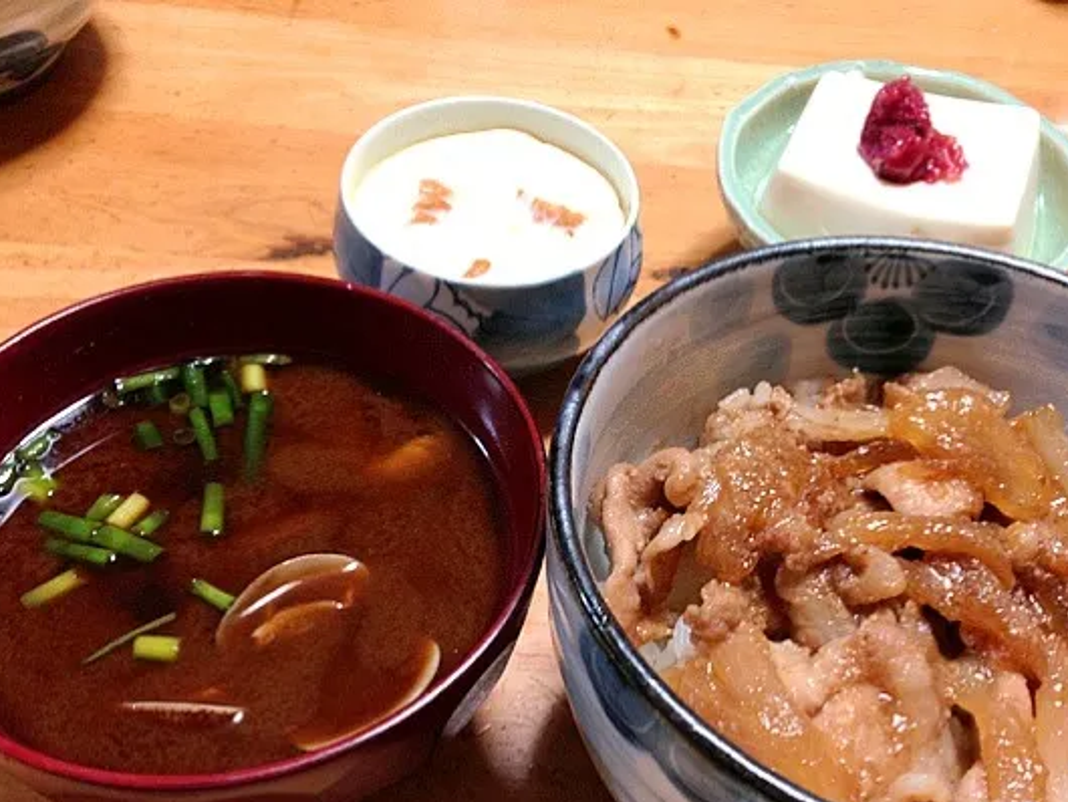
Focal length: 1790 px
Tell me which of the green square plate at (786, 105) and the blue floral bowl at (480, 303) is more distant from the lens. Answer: the green square plate
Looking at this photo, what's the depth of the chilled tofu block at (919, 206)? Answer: 54.0 cm
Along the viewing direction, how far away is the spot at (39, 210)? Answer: 55.1 cm
